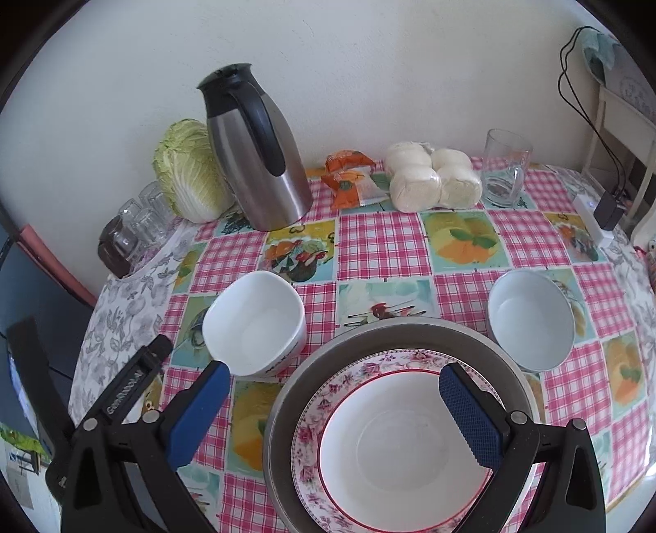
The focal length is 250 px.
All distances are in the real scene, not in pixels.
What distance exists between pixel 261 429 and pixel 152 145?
0.649 meters

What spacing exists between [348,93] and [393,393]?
0.499m

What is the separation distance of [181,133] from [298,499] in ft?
1.630

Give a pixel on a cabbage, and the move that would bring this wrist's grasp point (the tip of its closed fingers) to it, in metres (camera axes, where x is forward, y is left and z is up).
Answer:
(185,172), offset (0.206, 0.247, 0.230)

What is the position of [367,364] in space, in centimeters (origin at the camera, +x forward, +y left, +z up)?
(21.0, -3.0, -6.5)

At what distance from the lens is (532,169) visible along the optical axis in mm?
372

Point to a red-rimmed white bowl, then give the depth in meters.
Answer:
(394, 443), 0.188 meters

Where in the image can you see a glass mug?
(504,168)

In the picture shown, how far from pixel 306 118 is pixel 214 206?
0.835 ft

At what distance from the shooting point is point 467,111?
37.4cm

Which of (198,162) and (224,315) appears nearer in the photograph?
(224,315)

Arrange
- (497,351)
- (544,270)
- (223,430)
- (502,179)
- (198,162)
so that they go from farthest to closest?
(198,162) > (502,179) > (544,270) > (223,430) > (497,351)

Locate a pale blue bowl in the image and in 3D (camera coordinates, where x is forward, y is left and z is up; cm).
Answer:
[531, 320], at (21.5, -22.2, -3.5)

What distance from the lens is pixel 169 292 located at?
1.260 ft

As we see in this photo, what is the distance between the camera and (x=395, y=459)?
0.179 metres

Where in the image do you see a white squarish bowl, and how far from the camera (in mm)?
(256,324), 309 mm

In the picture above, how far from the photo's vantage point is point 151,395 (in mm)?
280

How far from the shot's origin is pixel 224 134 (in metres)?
0.274

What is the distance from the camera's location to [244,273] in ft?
1.188

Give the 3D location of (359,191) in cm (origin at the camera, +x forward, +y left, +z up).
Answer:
(36.7, -4.1, 15.0)

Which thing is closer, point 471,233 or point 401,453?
point 401,453

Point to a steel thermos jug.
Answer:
(254, 152)

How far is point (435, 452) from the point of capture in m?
0.174
